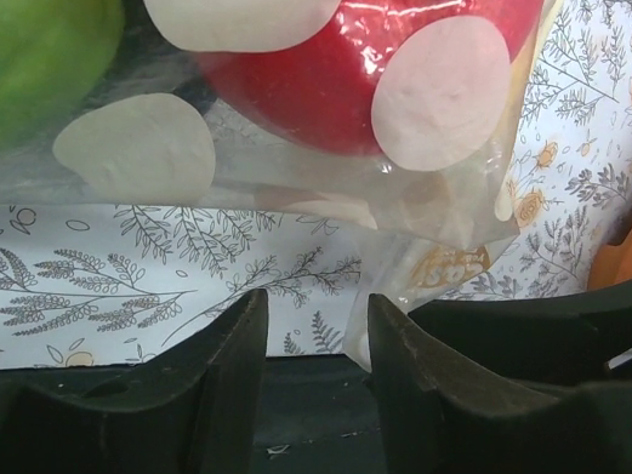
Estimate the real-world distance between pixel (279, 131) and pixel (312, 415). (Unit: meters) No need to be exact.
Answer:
~0.25 m
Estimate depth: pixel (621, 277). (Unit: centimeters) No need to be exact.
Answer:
~41 cm
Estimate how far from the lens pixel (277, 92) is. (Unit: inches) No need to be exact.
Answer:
~3 in
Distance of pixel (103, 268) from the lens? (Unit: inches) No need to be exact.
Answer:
~7 in
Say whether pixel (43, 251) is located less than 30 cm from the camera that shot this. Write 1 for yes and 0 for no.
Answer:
1
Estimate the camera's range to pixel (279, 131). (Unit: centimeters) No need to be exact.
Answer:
~8 cm
